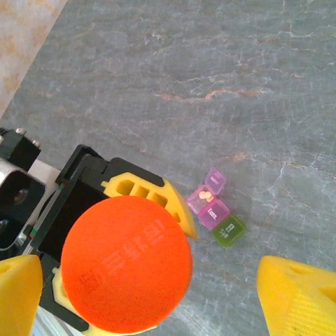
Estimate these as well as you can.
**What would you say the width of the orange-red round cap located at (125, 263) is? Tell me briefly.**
The orange-red round cap located at (125, 263) measures 4.9 centimetres across.

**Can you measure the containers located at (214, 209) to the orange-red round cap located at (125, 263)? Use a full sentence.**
The straight-line distance between the containers located at (214, 209) and the orange-red round cap located at (125, 263) is 29.5 centimetres.

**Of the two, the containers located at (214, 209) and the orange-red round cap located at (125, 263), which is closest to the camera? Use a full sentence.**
In the depth comparison of the containers located at (214, 209) and the orange-red round cap located at (125, 263), the closer one is the orange-red round cap.

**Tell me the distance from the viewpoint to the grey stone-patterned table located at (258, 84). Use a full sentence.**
The distance from the camera to the grey stone-patterned table located at (258, 84) comes out to 40.9 centimetres.

